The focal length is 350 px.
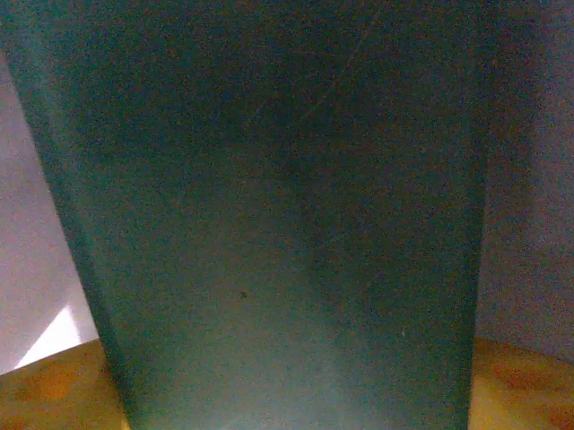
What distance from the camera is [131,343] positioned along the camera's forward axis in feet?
0.236

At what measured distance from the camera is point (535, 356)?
0.239 ft

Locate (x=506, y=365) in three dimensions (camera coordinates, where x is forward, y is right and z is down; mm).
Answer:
(70, 44, 31)

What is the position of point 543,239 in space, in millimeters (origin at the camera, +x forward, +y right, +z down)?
(89, 65, 6)

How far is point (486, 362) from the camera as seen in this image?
0.231 ft

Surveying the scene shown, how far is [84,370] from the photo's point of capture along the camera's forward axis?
0.229ft

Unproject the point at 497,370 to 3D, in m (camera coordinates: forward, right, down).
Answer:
(0.068, 0.041, 0.031)

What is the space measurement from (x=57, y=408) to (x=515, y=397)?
0.078m

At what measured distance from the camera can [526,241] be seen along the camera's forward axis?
0.298 ft

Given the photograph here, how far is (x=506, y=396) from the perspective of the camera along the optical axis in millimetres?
59

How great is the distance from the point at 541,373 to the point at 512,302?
3.1 cm

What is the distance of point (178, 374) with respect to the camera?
74 millimetres

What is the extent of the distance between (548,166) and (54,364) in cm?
12.2

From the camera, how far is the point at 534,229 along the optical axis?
0.090 meters

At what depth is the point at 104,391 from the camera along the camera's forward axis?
6.3 cm
